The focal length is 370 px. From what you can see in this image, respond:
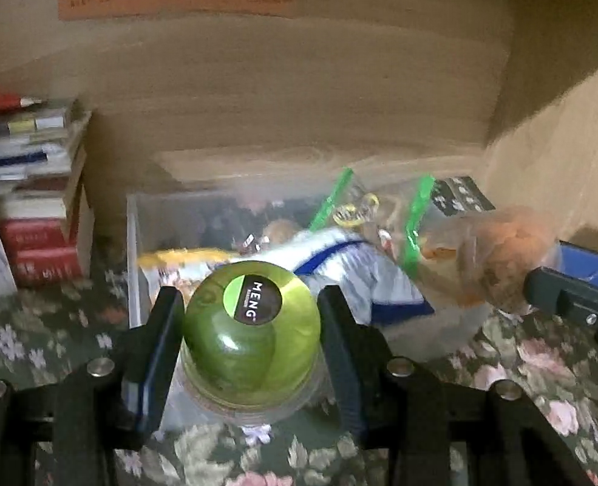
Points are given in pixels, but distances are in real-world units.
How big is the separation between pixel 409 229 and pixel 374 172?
19.6cm

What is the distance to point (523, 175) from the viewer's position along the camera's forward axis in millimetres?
428

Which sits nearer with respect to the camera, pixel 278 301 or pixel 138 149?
pixel 278 301

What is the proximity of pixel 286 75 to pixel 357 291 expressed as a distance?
235 millimetres

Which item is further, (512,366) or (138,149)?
(138,149)

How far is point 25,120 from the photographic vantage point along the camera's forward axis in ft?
0.715

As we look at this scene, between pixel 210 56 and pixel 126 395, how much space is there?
295 mm

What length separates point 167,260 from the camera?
9.22 inches

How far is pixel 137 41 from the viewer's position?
0.256m

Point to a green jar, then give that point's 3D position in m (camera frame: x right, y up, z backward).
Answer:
(252,338), at (-0.012, -0.026, -0.098)

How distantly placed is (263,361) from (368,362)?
0.099ft

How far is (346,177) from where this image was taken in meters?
0.314

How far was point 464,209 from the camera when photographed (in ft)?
1.500

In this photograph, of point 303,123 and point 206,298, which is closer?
point 206,298

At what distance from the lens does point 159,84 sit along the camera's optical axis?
288 millimetres

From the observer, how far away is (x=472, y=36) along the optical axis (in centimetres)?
36.2

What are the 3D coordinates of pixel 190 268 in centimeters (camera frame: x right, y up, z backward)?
(-6.9, -1.7, -23.3)

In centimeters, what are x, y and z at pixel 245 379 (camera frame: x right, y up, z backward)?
(-1.4, -3.9, -10.1)

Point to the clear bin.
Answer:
(135, 249)
